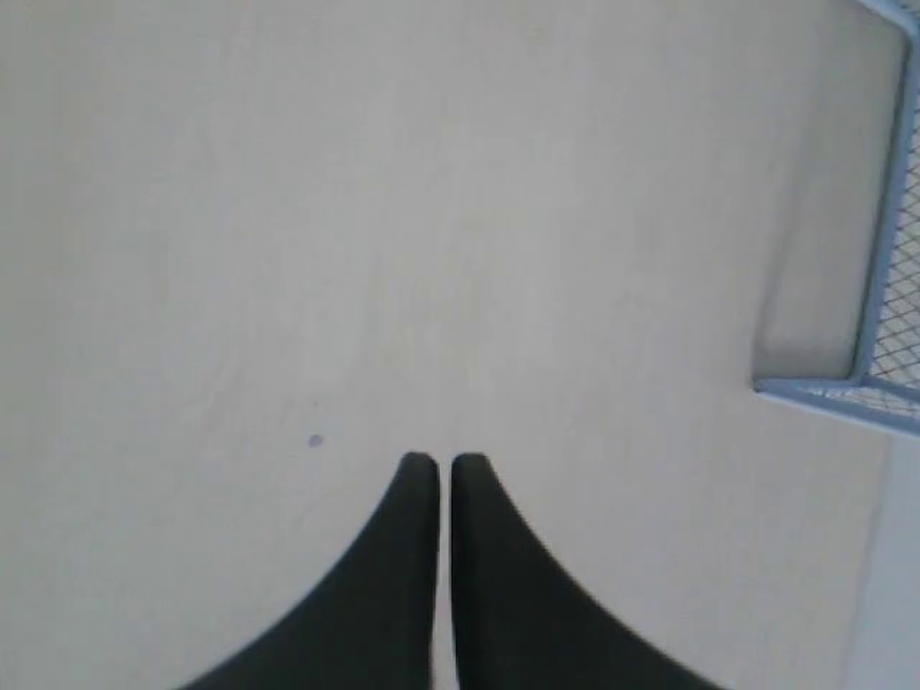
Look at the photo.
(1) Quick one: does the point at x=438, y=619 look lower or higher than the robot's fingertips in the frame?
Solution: lower
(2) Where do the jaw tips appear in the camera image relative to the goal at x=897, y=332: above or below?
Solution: below
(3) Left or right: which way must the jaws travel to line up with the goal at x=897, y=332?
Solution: right
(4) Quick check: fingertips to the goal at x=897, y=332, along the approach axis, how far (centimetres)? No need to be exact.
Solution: 26
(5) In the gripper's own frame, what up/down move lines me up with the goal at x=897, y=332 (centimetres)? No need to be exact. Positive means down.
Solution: 7
